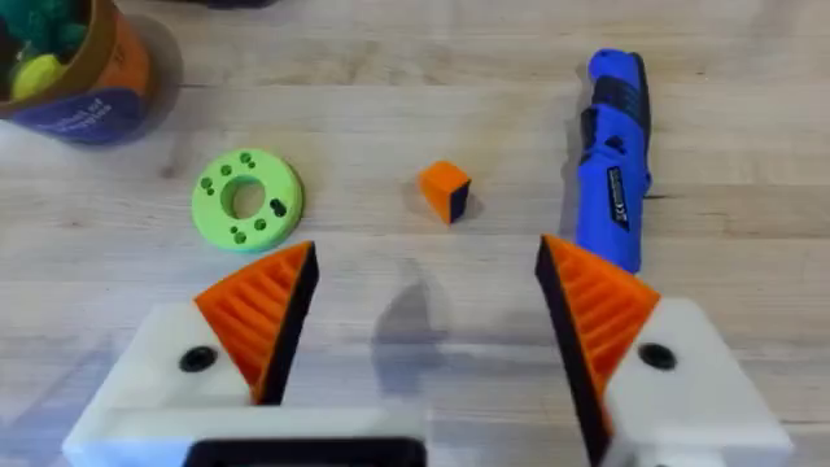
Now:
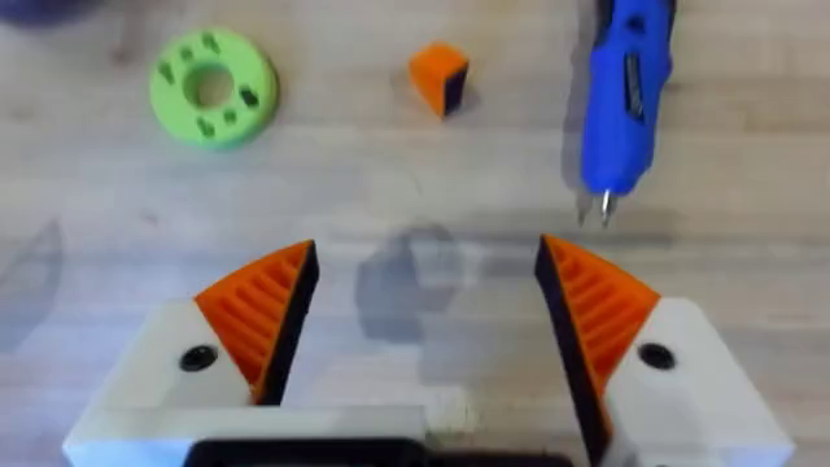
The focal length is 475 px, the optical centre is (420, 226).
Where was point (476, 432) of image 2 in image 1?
out of view
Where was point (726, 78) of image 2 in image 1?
[703, 189]
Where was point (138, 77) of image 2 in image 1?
[181, 190]
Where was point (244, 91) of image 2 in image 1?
[273, 202]
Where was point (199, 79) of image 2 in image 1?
[235, 192]
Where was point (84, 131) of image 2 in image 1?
[129, 237]
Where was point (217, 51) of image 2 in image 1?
[252, 167]
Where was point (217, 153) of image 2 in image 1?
[245, 257]
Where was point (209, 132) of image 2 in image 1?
[241, 239]
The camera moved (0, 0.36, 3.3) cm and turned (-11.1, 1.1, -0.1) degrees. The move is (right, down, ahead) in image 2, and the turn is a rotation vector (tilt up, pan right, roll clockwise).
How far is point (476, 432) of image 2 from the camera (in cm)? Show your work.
Same point in image 1: out of view, so can't triangulate
Depth: about 35.1 cm
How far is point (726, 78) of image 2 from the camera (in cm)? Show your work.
Same point in image 1: (703, 189)
Lens distortion: small
With the camera's turn undone = (703, 189) rotated by (11.1, -1.1, 0.1) degrees = (700, 95)
Shift in x = 700 - 726 = -26 px
Pixels from centre = 700 - 420 = 280 px
Depth = (focal length * move right - pixels from centre * move ahead) / shift = (475 * 0 - 280 * 3.3) / (-26) = (0 - 924) / (-26) = -924 / (-26) = 35.5 cm
